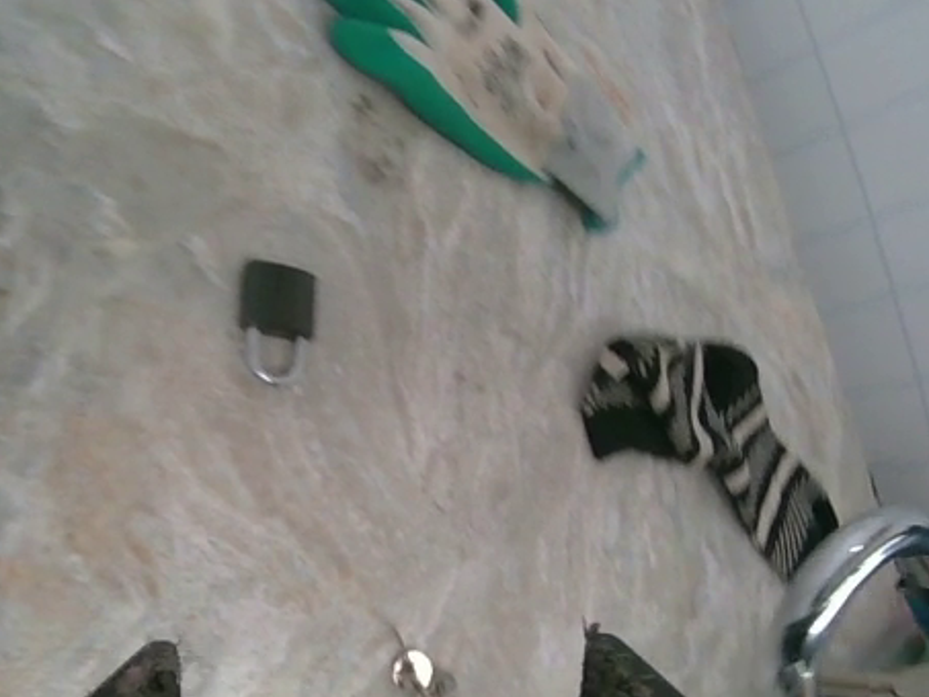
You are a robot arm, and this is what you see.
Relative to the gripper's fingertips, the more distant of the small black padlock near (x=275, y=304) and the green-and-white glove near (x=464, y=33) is the green-and-white glove.
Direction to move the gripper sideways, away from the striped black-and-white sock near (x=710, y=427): left.
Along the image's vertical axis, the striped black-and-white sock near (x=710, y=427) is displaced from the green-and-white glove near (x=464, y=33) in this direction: down.
